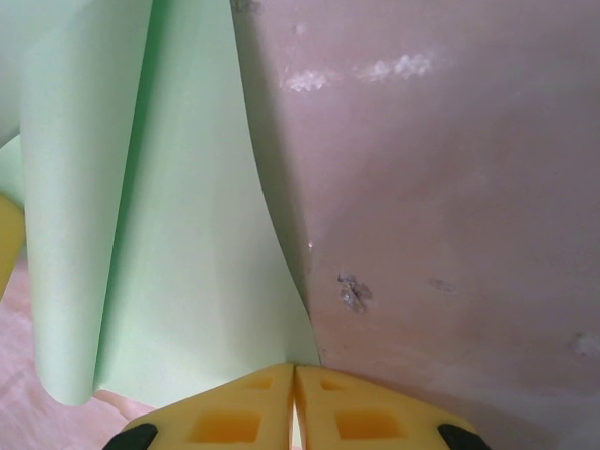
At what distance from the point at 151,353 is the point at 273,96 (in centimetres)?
7.9

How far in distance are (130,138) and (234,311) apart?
42 millimetres

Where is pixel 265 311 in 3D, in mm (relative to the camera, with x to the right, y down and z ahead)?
(-7, 18, 84)

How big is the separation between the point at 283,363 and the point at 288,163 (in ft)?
0.15

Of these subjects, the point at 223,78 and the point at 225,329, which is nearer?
the point at 223,78

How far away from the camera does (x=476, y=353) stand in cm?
6.7

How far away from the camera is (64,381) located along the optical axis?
4.53 inches

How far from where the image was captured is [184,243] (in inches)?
3.37

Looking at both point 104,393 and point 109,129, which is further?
point 104,393

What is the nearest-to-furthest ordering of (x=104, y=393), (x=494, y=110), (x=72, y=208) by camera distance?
(x=494, y=110), (x=72, y=208), (x=104, y=393)

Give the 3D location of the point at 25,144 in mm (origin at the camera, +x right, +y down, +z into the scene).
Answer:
(-52, -15, 74)

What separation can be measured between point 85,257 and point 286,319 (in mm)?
47

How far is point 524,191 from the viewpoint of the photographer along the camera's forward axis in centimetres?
5.5

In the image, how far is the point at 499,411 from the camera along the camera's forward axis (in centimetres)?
6.9

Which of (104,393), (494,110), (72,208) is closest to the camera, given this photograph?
(494,110)

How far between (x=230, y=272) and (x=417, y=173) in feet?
0.14

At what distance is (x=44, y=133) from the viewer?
7.0cm

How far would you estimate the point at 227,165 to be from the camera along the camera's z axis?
0.242ft

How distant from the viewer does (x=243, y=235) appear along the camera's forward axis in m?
0.08

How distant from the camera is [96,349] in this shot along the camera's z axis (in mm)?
114

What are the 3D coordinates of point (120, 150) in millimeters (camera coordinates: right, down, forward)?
(-34, -14, 76)

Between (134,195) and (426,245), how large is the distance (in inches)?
2.38

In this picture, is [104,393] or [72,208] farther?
[104,393]
